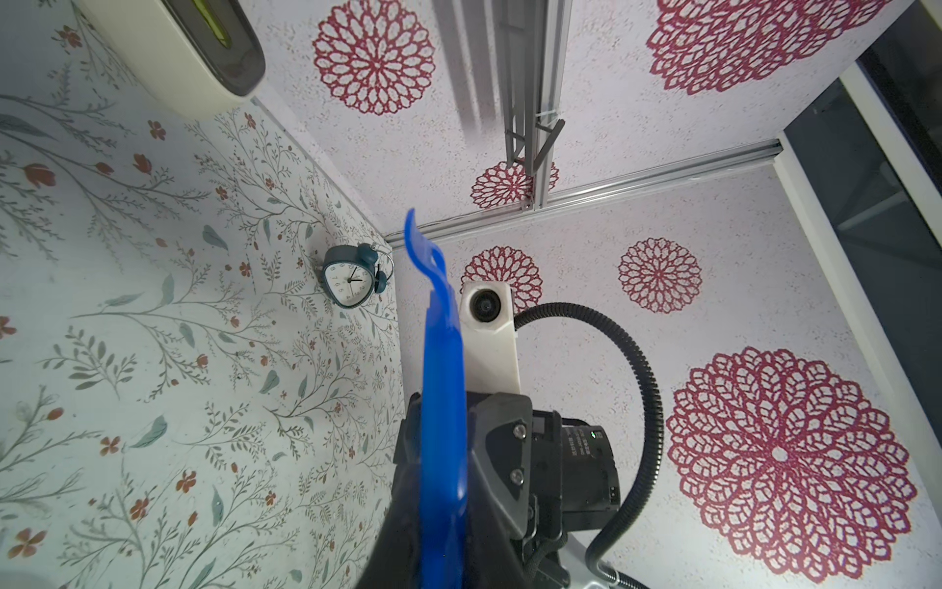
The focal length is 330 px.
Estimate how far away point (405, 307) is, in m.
0.875
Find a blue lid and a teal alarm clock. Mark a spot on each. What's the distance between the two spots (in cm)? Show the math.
Blue lid: pixel (443, 492), depth ~ 7.5 cm
Teal alarm clock: pixel (351, 275), depth ~ 50.6 cm
Gap in the image plane ~ 16.1 cm
Depth gap = 50.6 - 7.5 = 43.1 cm
Distance = sqrt(gap in the image plane**2 + depth gap**2) = sqrt(16.1**2 + 43.1**2) = 46.0 cm
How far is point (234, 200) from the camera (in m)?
0.365
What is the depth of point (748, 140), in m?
0.749
